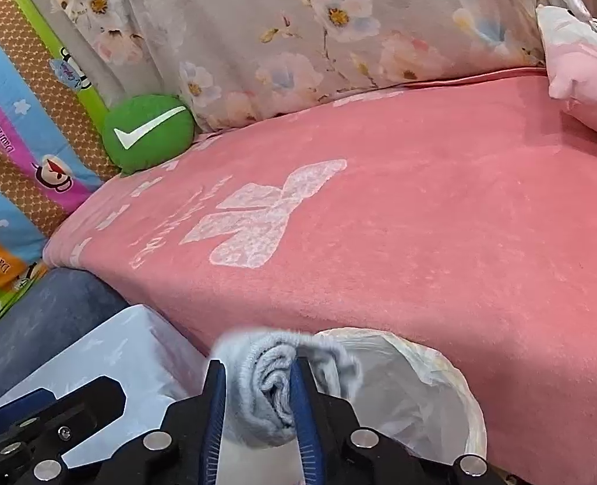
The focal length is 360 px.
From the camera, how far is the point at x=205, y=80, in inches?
42.1 inches.
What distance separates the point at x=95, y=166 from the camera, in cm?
It's 118.4 centimeters away.
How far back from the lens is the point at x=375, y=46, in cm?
77.3 centimeters from the camera.
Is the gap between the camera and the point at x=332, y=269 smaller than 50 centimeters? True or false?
true
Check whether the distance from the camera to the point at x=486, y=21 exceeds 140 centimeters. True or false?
false
